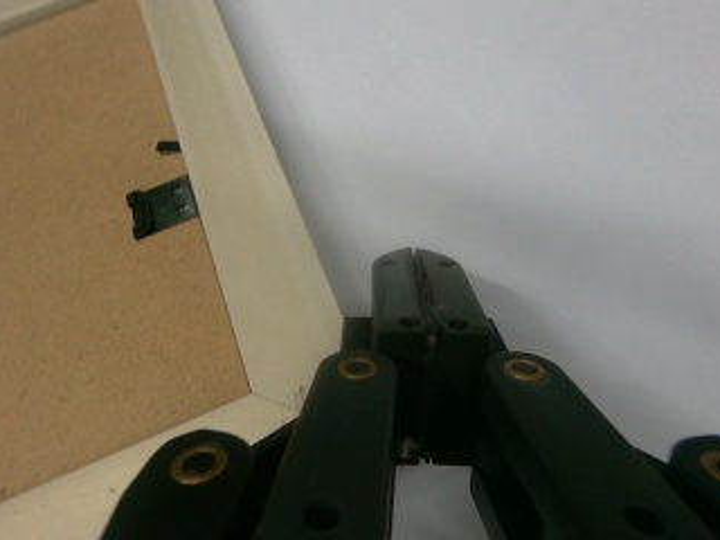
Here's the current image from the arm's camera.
[request] Is the camera more than 82 mm away from the spot at x=604, y=86?
[reply] Yes.
[request] Would the spot at x=664, y=208 be farther from the viewpoint than the spot at x=32, y=181?
[reply] No.
[request] For the spot at x=295, y=34 and the spot at x=95, y=455, whose distance to the camera is larger? Reply in plain English.
[reply] Seen from the camera, of the spot at x=295, y=34 and the spot at x=95, y=455 the further one is the spot at x=295, y=34.
